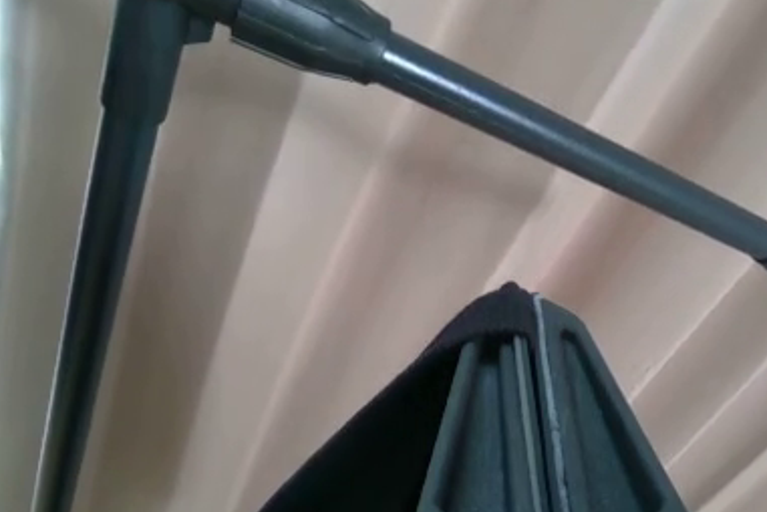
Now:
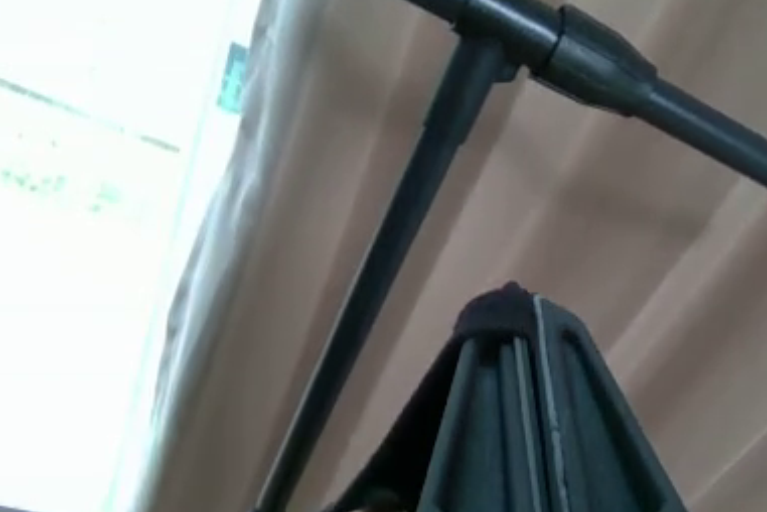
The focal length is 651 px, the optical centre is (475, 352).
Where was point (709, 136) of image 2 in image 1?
[473, 106]
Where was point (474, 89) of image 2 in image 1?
[160, 55]
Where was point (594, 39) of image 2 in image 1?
out of view
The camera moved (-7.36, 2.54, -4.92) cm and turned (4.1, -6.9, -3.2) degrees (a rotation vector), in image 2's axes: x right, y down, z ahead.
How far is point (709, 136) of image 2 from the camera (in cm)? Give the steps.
In image 1: (473, 106)
Lens distortion: small
With the camera's turn undone = (473, 106) rotated by (-4.1, 6.9, 3.2) degrees = (563, 159)
Parallax in x = 563 - 709 = -146 px
Pixels from centre = 563 - 475 = 88 px
Depth = (focal length * move right - pixels from centre * move ahead) / parallax = (651 * (-7.36) - 88 * (-4.92)) / (-146) = (-4791.36 - (-432.96)) / (-146) = -4358.4 / (-146) = 29.9 cm
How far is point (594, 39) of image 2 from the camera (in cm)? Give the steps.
In image 1: out of view, so can't triangulate
Estimated depth ~ 26.6 cm
